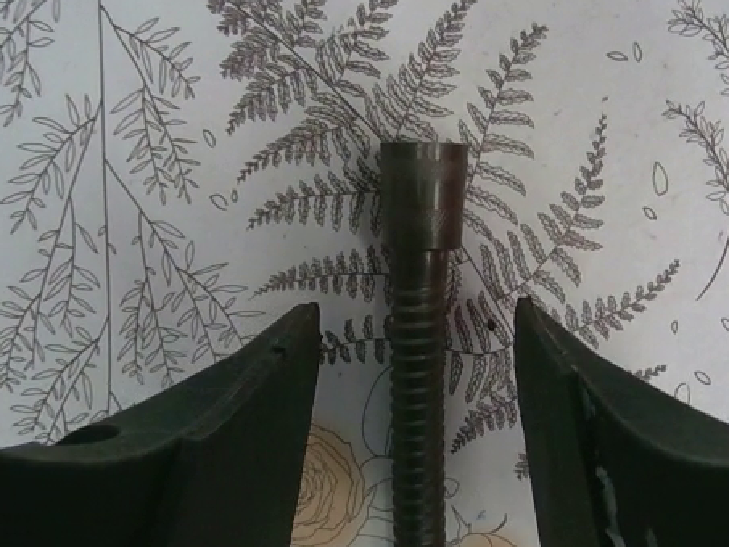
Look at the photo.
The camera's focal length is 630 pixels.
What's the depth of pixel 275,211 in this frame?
approx. 16.9 cm
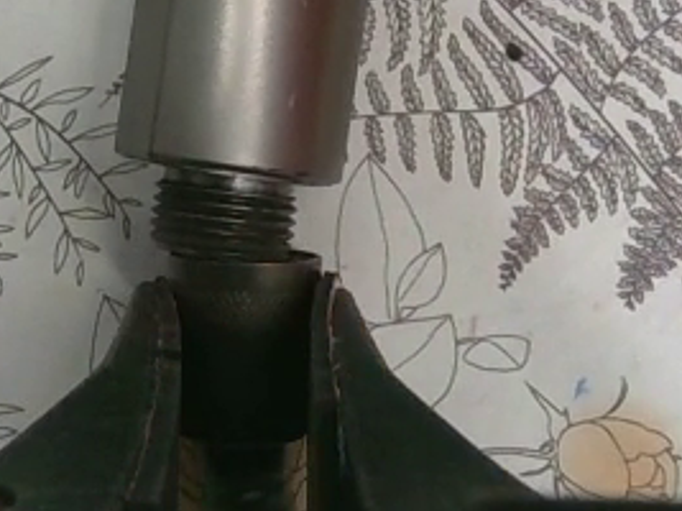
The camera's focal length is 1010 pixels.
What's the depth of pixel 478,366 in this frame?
approx. 15.7 cm
